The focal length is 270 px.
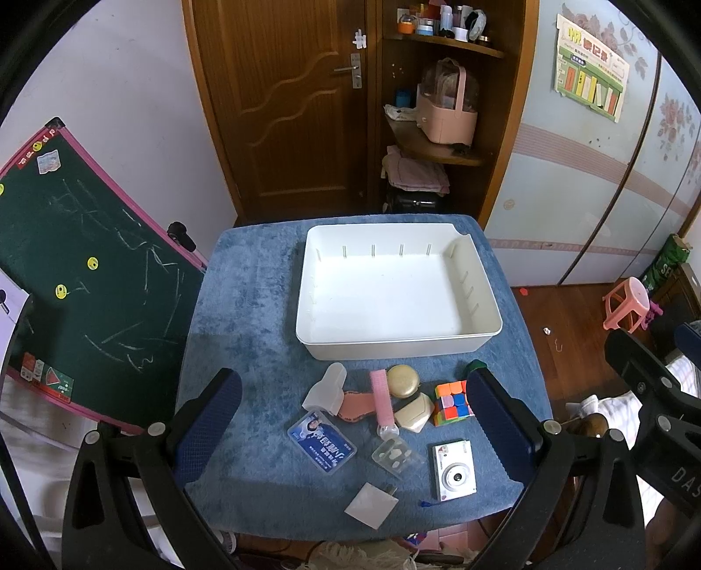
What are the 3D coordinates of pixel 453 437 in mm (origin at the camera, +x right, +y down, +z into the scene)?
(155, 219, 347)

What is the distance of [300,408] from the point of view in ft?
1.261

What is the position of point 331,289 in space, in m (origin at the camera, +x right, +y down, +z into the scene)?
(-0.037, -0.007, 0.514)

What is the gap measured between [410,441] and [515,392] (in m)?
0.201

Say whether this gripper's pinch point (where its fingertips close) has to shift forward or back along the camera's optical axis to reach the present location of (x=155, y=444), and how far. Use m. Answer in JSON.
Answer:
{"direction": "back", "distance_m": 0.076}

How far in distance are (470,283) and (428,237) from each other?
0.410ft

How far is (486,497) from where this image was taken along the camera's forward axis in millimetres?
282

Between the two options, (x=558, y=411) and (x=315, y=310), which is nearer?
(x=315, y=310)

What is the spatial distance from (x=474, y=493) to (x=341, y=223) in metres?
0.608

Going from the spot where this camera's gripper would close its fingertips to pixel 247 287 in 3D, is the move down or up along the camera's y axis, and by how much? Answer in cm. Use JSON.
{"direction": "up", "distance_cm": 4.6}

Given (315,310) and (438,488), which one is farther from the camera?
(315,310)

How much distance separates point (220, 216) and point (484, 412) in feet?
5.168

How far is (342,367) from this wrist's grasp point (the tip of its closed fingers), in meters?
0.286

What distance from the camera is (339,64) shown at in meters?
0.906

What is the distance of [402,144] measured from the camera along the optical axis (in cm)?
83.3

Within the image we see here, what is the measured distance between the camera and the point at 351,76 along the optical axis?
0.960 meters

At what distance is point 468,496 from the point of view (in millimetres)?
288

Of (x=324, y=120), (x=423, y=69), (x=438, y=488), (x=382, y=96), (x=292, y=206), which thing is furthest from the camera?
(x=292, y=206)

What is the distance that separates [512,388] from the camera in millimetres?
381

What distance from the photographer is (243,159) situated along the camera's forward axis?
1295mm

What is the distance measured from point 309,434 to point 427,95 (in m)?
1.080

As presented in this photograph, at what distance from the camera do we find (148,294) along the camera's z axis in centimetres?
50.9

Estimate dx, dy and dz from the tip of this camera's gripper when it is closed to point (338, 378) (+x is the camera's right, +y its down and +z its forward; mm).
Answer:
(-20, 94, 264)

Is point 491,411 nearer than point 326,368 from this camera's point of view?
Yes

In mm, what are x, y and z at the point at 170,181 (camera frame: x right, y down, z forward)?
(-750, -462, 861)

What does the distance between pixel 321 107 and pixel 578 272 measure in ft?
5.626

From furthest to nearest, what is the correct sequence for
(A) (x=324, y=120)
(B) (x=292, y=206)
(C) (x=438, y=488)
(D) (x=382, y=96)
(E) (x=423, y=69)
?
(B) (x=292, y=206) > (A) (x=324, y=120) > (D) (x=382, y=96) > (E) (x=423, y=69) > (C) (x=438, y=488)
